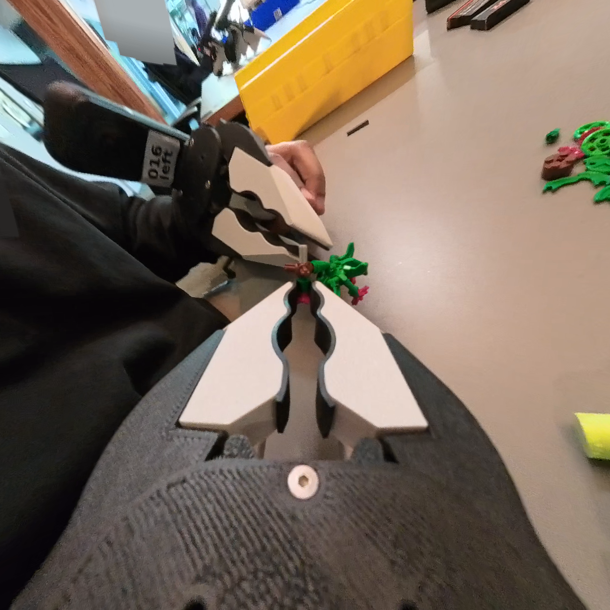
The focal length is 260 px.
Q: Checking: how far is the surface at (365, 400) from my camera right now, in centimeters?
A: 7.0
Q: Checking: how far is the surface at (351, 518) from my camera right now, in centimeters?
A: 4.5
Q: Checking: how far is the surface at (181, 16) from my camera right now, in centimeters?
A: 376.1
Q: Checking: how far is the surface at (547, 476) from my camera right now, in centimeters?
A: 10.5
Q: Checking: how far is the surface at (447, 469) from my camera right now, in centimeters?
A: 5.6
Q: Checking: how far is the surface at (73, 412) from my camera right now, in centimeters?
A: 15.9
